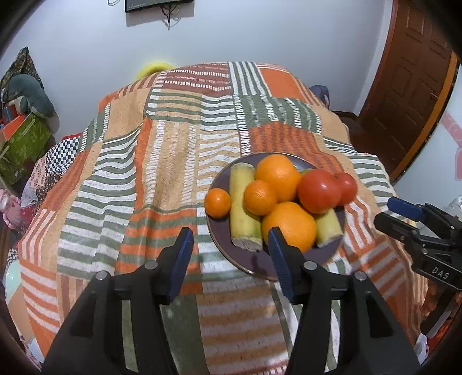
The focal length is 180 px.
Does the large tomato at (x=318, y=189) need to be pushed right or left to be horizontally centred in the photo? left
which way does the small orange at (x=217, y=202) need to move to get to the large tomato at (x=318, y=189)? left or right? right
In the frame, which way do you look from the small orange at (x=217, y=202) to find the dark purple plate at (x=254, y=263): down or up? down
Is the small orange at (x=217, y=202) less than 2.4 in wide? yep
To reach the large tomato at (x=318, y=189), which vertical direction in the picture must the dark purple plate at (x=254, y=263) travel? up
